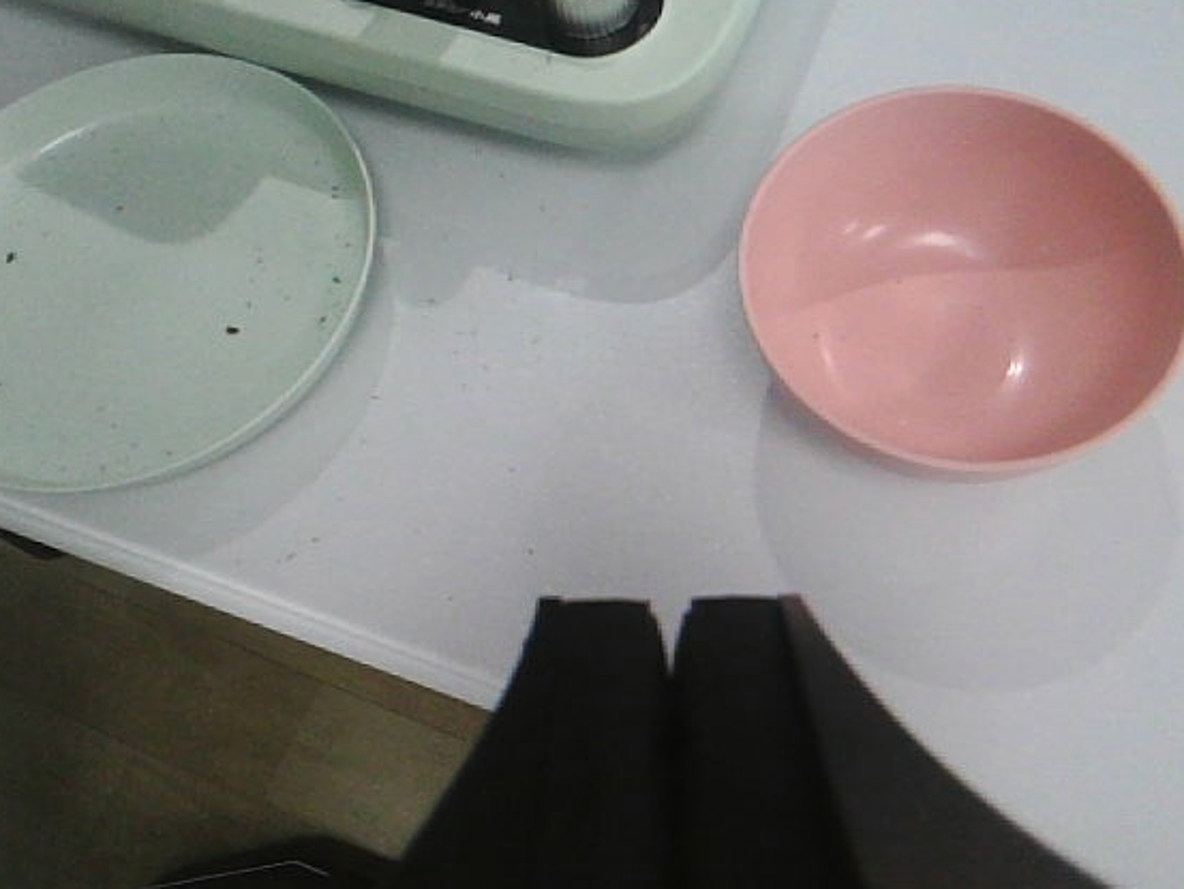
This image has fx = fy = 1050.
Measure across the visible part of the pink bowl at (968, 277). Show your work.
Real size ≈ 13.2 cm
Edges: (766, 180), (1166, 380)
Size in pixels = sqrt((1166 - 766)^2 + (380 - 180)^2) = 447 px
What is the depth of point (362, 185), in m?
0.39
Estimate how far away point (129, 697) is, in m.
1.12
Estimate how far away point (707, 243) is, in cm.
39.7
